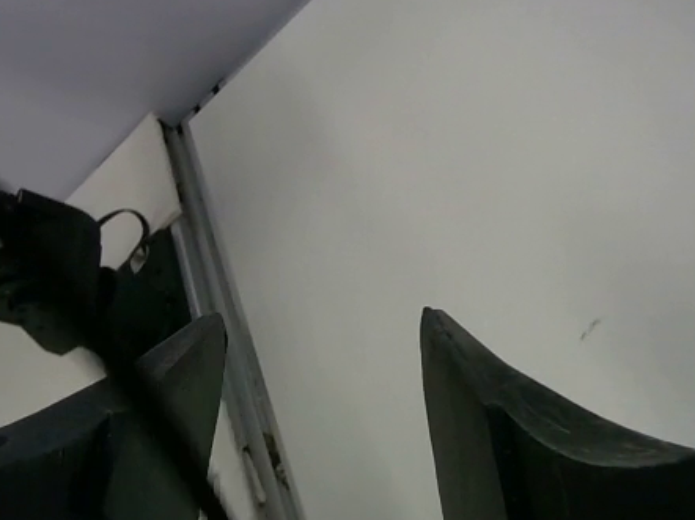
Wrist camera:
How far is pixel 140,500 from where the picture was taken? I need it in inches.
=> 3.4 in
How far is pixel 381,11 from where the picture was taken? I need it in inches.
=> 19.9 in
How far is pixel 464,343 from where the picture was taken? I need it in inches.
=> 4.8 in
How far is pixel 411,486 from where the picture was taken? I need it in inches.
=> 12.5 in
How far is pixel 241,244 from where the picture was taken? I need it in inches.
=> 19.3 in
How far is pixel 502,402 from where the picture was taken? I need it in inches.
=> 3.6 in
